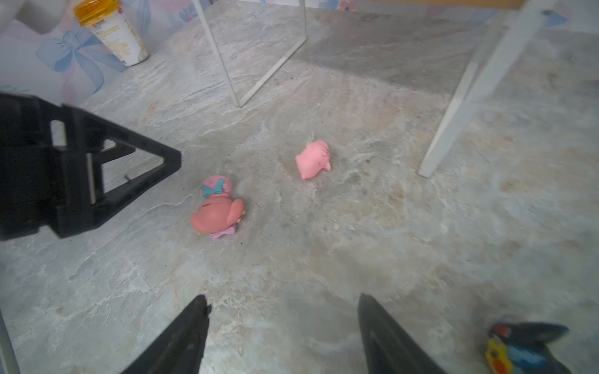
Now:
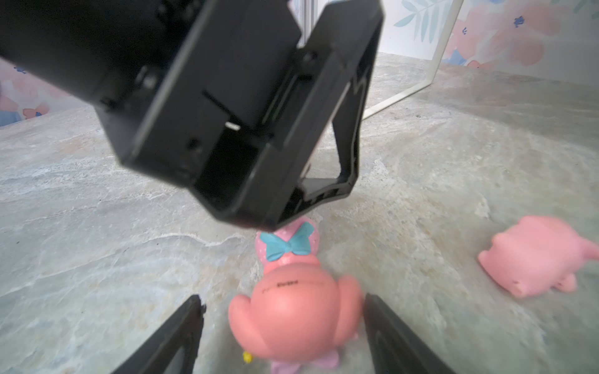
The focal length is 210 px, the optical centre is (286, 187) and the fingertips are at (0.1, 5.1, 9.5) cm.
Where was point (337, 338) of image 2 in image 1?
[228, 222]
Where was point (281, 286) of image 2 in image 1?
[204, 206]
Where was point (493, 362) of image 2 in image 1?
[295, 206]
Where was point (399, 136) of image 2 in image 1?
[277, 100]
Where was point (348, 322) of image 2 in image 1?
[233, 215]
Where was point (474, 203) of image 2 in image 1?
[307, 137]
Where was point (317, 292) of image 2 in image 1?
[218, 205]
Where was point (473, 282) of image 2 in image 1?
[296, 179]
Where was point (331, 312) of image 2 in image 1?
[225, 213]
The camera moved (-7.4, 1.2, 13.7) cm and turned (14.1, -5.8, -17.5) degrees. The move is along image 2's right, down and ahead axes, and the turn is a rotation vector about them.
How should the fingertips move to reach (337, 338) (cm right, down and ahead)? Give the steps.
Match in image 1: (228, 222)
Lens distortion: small
Corrected for the turn = (228, 222) rotated by (-14.1, 5.8, 17.5) degrees = (231, 259)
Disparity in x = 231 - 337 = -106 px
Pixels from centre = 231 - 286 = -55 px
Depth = (focal length * move right - pixels from centre * move ahead) / disparity = (210 * (-7.4) - (-55) * 13.7) / (-106) = (-1554 - (-753.5)) / (-106) = -800.5 / (-106) = 7.6 cm
Right of the camera ~ 1.8 cm
Down from the camera ~ 5.2 cm
From the fingertips = (right, down, depth) - fingertips = (1.8, 5.2, 7.6) - (0.1, 5.1, 9.5) = (1.7, 0.1, -1.9) cm
Between the fingers? yes
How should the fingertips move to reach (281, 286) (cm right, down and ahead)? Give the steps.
Match in image 1: (204, 206)
Lens distortion: small
Corrected for the turn = (204, 206) rotated by (-14.1, 5.8, 17.5) degrees = (215, 235)
Disparity in x = 215 - 281 = -66 px
Pixels from centre = 215 - 286 = -71 px
Depth = (focal length * move right - pixels from centre * move ahead) / disparity = (210 * (-7.4) - (-71) * 13.7) / (-66) = (-1554 - (-972.7)) / (-66) = -581.3 / (-66) = 8.8 cm
Right of the camera ~ -0.2 cm
Down from the camera ~ 3.9 cm
From the fingertips = (right, down, depth) - fingertips = (-0.2, 3.9, 8.8) - (0.1, 5.1, 9.5) = (-0.3, -1.2, -0.7) cm
Between the fingers? maybe
